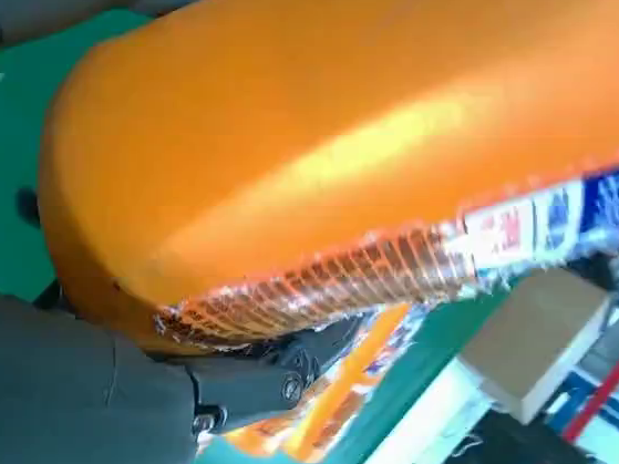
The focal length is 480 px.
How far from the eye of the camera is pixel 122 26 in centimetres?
20.8

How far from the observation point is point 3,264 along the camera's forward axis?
0.708ft

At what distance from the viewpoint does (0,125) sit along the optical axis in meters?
0.19

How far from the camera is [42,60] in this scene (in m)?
0.19

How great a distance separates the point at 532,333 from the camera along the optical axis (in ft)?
2.64

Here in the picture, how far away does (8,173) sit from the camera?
19.8 cm

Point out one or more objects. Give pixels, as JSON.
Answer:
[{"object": "bottle", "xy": [391, 142]}]

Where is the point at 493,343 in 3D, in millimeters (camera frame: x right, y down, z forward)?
(301, 186, 820)

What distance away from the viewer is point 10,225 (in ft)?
0.69

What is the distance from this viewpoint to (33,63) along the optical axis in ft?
0.61
